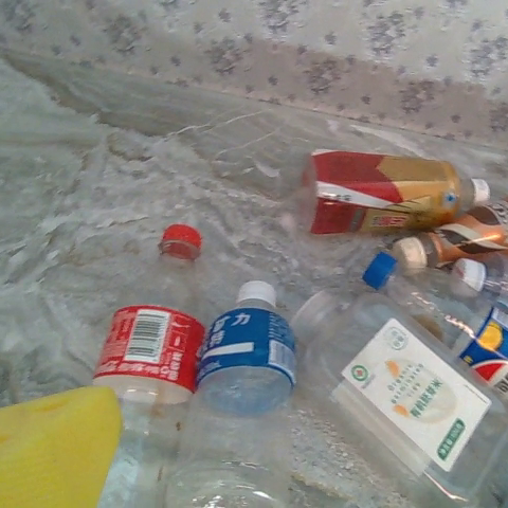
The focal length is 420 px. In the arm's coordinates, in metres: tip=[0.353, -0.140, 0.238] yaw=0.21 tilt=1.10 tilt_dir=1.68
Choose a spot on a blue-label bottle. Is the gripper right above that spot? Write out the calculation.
Blue-label bottle: at (246, 355)
Where the gripper would land: (267, 493)
Error right in the picture ≈ -0.017 m
Error up in the picture ≈ 0.076 m
Picture right, in the arm's axes = (cos(yaw), sin(yaw)) = (cos(0.21), sin(0.21)) = (0.978, 0.208)
Picture up, in the arm's axes = (-sin(yaw), cos(yaw)) = (-0.208, 0.978)
Move = error right · picture right + error up · picture up = -0.017 · (0.978, 0.208) + 0.076 · (-0.208, 0.978) = (-0.032, 0.071) m
New position = tip + move = (0.353, -0.140) + (-0.032, 0.071) = (0.321, -0.069) m
Length of the move = √((-0.032)² + 0.071²) = 0.078 m
Lined up (within 0.02 m)? 0.078 ≥ 0.02, so no
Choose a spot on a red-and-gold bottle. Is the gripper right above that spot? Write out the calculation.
Red-and-gold bottle: at (380, 193)
Where the gripper would land: (267, 493)
Error right in the picture ≈ 0.081 m
Error up in the picture ≈ 0.230 m
Picture right, in the arm's axes = (cos(yaw), sin(yaw)) = (cos(0.21), sin(0.21)) = (0.978, 0.208)
Picture up, in the arm's axes = (-sin(yaw), cos(yaw)) = (-0.208, 0.978)
Move = error right · picture right + error up · picture up = 0.081 · (0.978, 0.208) + 0.230 · (-0.208, 0.978) = (0.031, 0.242) m
New position = tip + move = (0.353, -0.140) + (0.031, 0.242) = (0.384, 0.102) m
Length of the move = √(0.031² + 0.242²) = 0.244 m
Lined up (within 0.02 m)? 0.244 ≥ 0.02, so no
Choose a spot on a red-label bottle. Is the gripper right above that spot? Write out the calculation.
Red-label bottle: at (150, 349)
Where the gripper would land: (267, 493)
Error right in the picture ≈ -0.075 m
Error up in the picture ≈ 0.075 m
Picture right, in the arm's axes = (cos(yaw), sin(yaw)) = (cos(0.21), sin(0.21)) = (0.978, 0.208)
Picture up, in the arm's axes = (-sin(yaw), cos(yaw)) = (-0.208, 0.978)
Move = error right · picture right + error up · picture up = -0.075 · (0.978, 0.208) + 0.075 · (-0.208, 0.978) = (-0.089, 0.058) m
New position = tip + move = (0.353, -0.140) + (-0.089, 0.058) = (0.264, -0.082) m
Length of the move = √((-0.089)² + 0.058²) = 0.106 m
Lined up (within 0.02 m)? 0.106 ≥ 0.02, so no
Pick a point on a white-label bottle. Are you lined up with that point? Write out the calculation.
White-label bottle: at (414, 386)
Where the gripper would land: (267, 493)
Error right in the picture ≈ 0.095 m
Error up in the picture ≈ 0.069 m
Picture right, in the arm's axes = (cos(yaw), sin(yaw)) = (cos(0.21), sin(0.21)) = (0.978, 0.208)
Picture up, in the arm's axes = (-sin(yaw), cos(yaw)) = (-0.208, 0.978)
Move = error right · picture right + error up · picture up = 0.095 · (0.978, 0.208) + 0.069 · (-0.208, 0.978) = (0.079, 0.087) m
New position = tip + move = (0.353, -0.140) + (0.079, 0.087) = (0.432, -0.053) m
Length of the move = √(0.079² + 0.087²) = 0.118 m
Lined up (within 0.02 m)? 0.118 ≥ 0.02, so no
